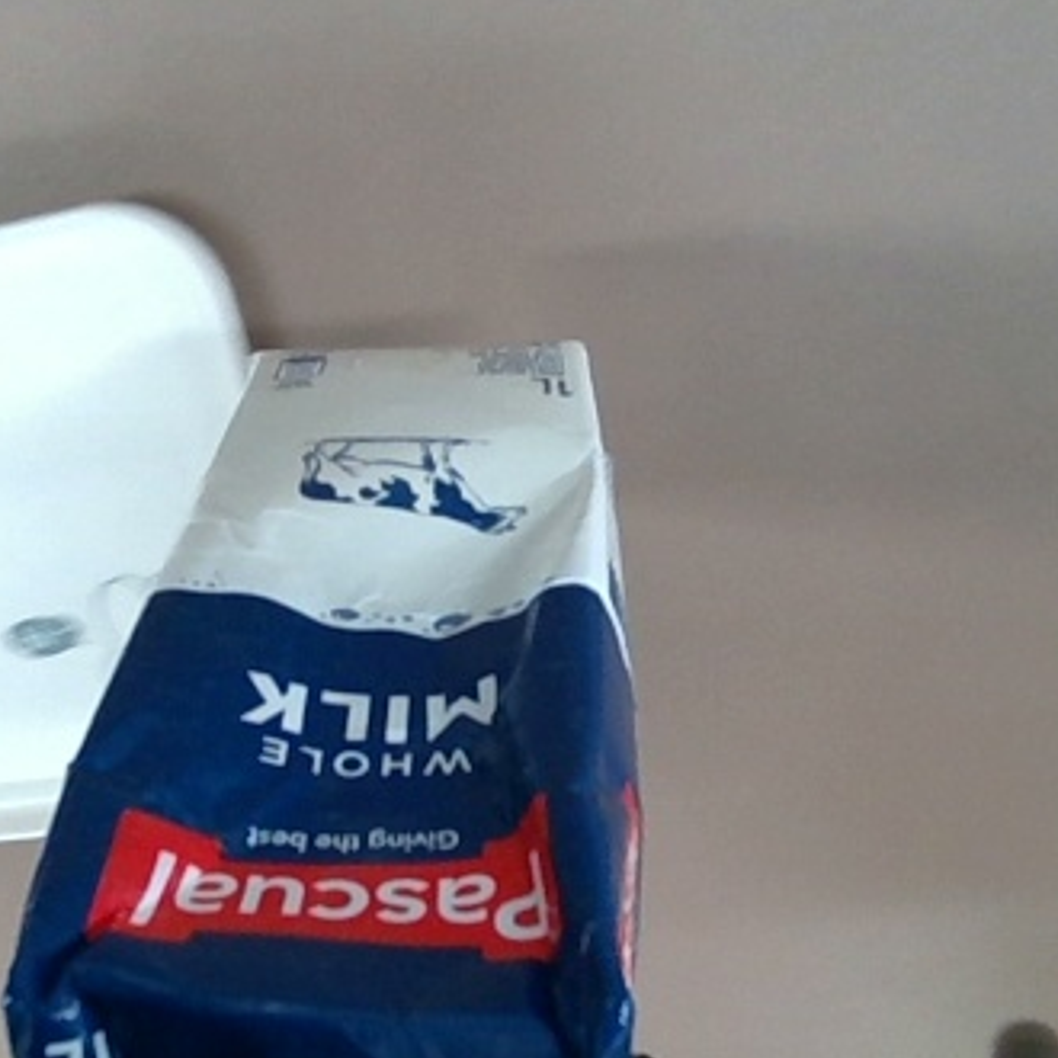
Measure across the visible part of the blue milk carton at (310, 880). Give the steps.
Physical size ≈ 6.0 cm
Edges: (36, 880), (633, 880)
Size in the image = 633 - 36 = 597 px
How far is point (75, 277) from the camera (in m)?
0.374
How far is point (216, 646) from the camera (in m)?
0.158
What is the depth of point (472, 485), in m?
0.192
